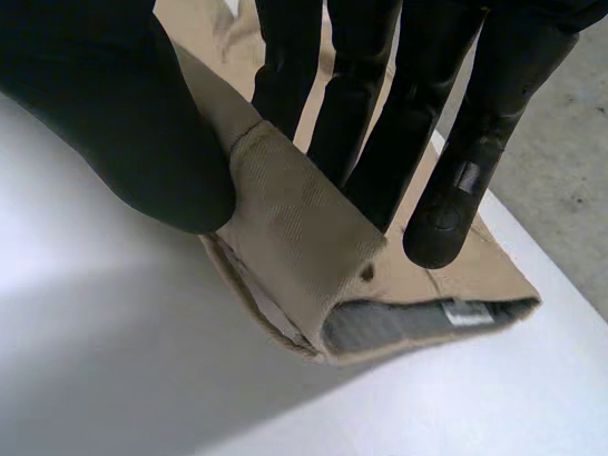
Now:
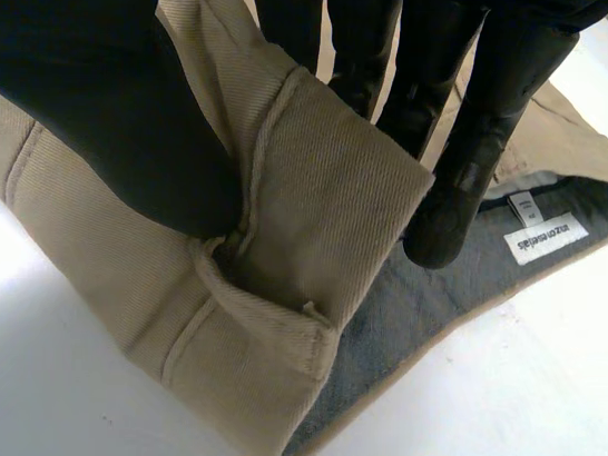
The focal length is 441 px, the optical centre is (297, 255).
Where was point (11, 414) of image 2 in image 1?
out of view
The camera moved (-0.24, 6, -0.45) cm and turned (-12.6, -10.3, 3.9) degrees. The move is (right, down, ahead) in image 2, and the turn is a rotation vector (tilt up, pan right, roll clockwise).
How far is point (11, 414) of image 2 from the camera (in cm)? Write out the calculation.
In image 1: out of view, so can't triangulate
Depth ≈ 12.2 cm
